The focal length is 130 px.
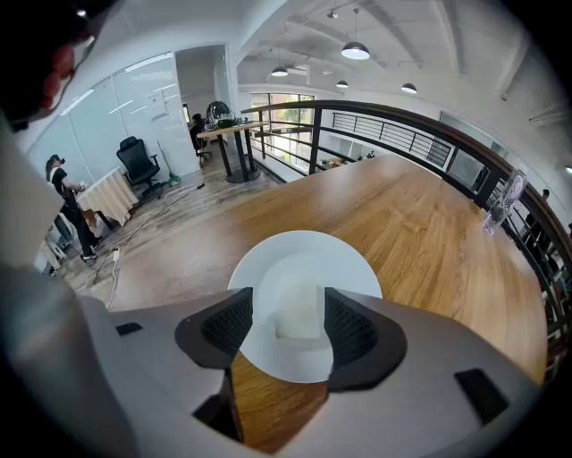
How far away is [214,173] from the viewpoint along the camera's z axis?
2.04 m

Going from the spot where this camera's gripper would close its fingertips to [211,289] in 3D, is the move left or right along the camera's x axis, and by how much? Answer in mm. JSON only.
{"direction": "left", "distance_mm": 83}

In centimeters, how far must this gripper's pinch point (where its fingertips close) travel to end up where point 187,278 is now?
13.0

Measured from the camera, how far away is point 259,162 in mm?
2094

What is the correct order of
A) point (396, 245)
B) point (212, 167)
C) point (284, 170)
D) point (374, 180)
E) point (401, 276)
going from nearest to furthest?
point (401, 276) → point (396, 245) → point (374, 180) → point (284, 170) → point (212, 167)

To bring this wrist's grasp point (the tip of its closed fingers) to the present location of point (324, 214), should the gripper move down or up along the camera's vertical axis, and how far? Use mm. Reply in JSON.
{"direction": "up", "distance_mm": 72}

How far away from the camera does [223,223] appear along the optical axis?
8.28 inches

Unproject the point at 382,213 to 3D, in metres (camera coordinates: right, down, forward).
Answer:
(0.167, -0.023, 0.209)

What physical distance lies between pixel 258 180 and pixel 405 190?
1.76m

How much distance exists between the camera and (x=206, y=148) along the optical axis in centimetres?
298.1

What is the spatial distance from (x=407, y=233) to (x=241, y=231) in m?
0.26

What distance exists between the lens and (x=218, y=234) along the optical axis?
0.642 ft

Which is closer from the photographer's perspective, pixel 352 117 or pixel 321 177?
pixel 321 177

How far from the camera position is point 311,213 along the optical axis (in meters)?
0.21

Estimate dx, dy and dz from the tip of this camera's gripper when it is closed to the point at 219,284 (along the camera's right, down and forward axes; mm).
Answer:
(-73, 17, 38)

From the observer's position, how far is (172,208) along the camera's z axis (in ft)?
4.62

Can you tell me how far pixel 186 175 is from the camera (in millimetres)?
2068

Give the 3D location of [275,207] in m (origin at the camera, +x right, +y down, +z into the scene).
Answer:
(-0.019, -0.031, 0.226)

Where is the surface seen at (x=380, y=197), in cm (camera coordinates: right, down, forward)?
(19.1, -5.9, 24.3)

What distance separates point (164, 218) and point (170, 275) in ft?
5.69

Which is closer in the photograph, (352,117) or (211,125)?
(211,125)

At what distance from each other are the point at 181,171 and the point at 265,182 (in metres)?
1.65

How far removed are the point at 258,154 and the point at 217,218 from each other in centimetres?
248.7

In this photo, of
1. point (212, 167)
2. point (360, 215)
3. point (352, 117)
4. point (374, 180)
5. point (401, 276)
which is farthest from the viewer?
point (352, 117)

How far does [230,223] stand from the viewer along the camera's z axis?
0.687 ft

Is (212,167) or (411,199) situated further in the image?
(212,167)

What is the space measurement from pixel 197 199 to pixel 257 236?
1772 mm
